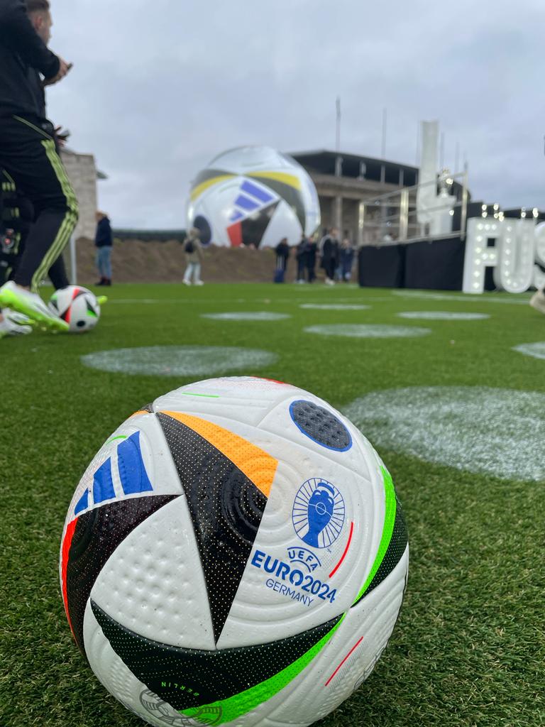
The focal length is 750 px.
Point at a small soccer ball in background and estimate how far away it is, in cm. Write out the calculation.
Location: (76, 307)
Edge pixels: (55, 292), (96, 324)
Size in pixels = √((96 − 55)² + (324 − 292)²) = 52 px
Real size ≈ 22.0 cm
Depth = focal length × real size / size in pixels = 750 × 22.0 / 52 = 317.3 cm
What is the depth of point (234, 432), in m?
1.83
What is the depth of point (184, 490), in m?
1.81
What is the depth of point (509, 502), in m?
2.09
